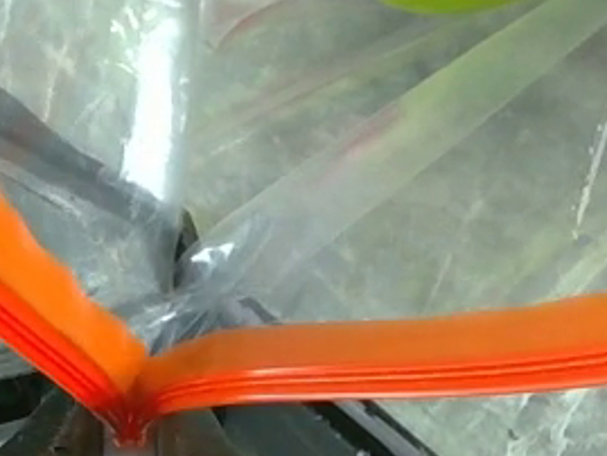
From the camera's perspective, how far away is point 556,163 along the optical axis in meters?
0.247

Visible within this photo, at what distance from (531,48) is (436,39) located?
3.7 centimetres

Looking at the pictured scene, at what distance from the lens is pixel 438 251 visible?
0.291 meters

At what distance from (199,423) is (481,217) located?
173 millimetres

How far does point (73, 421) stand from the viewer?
0.373 ft

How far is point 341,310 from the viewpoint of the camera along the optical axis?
1.114 ft

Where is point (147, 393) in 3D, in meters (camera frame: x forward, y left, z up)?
(0.132, 0.024, -0.025)

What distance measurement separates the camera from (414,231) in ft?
0.973

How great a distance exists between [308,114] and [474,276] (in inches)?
3.44

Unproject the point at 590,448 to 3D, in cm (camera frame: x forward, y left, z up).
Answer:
(26.6, -8.1, -6.4)

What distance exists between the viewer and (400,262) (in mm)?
306

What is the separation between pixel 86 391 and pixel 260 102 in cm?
23.1

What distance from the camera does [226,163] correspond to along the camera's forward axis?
0.370 m

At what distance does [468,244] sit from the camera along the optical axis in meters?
0.280

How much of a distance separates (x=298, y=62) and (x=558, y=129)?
107 millimetres

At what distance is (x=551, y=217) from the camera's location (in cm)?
25.3

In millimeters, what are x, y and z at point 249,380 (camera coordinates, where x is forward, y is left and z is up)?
(132, 8, -23)
